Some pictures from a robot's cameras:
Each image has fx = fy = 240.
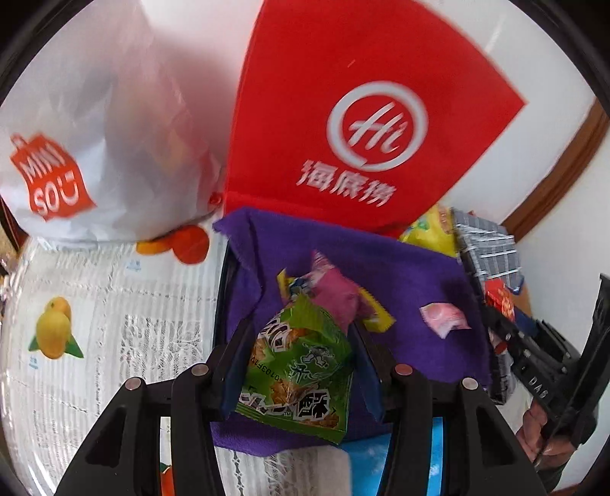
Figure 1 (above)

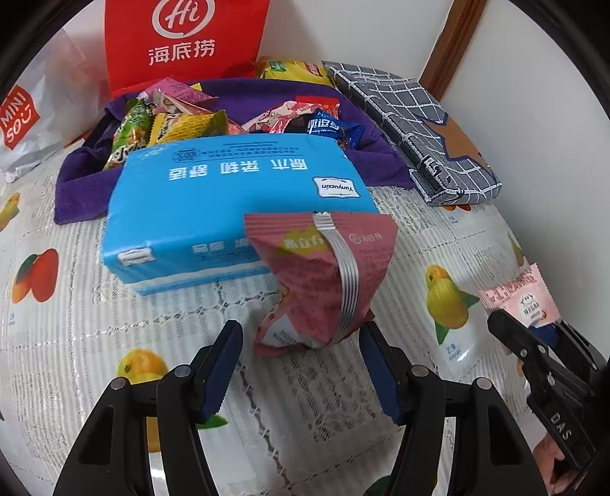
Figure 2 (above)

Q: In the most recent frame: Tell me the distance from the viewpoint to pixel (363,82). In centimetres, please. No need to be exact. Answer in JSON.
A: {"answer_cm": 32}
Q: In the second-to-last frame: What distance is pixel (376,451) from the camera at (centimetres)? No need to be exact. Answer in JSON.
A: {"answer_cm": 12}
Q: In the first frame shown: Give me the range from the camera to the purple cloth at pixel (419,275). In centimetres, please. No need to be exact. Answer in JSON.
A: {"answer_cm": 30}
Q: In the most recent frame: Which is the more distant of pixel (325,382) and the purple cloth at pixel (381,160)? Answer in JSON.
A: {"answer": "purple cloth at pixel (381,160)"}
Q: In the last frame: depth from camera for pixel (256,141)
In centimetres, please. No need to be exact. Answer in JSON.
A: {"answer_cm": 13}
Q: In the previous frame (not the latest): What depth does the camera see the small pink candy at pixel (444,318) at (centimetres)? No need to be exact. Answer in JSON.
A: {"answer_cm": 25}
